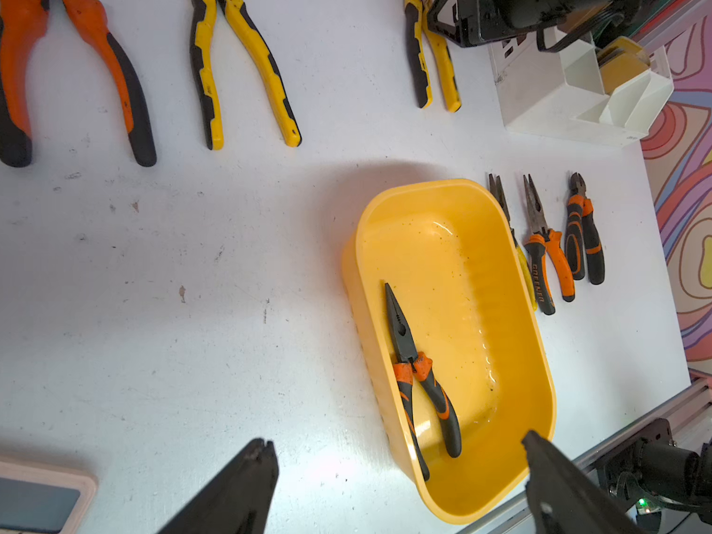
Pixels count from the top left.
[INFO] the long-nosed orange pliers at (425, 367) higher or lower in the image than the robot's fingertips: Higher.
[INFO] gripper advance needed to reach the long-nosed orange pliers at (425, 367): 156 millimeters.
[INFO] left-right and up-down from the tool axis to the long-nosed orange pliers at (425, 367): Right 27 millimeters, then down 106 millimeters.
